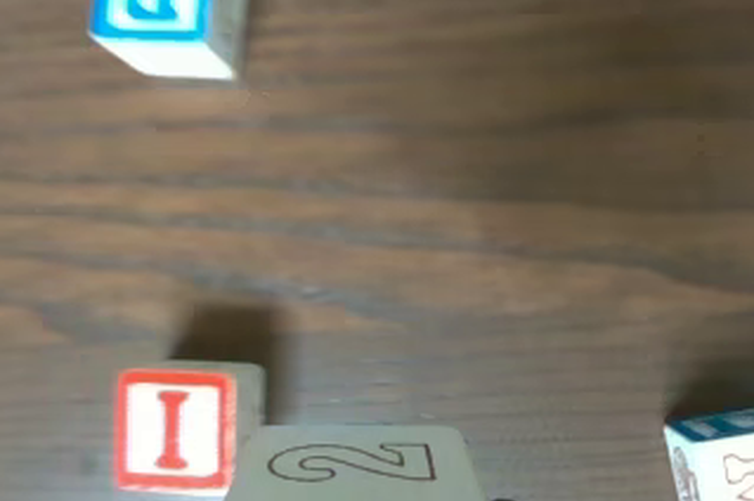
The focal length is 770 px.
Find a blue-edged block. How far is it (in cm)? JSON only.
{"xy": [358, 499], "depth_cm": 8.3}
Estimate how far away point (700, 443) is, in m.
0.17
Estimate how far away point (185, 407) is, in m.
0.19
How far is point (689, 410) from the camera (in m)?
0.20
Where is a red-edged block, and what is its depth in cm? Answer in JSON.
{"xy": [185, 402], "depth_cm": 18.9}
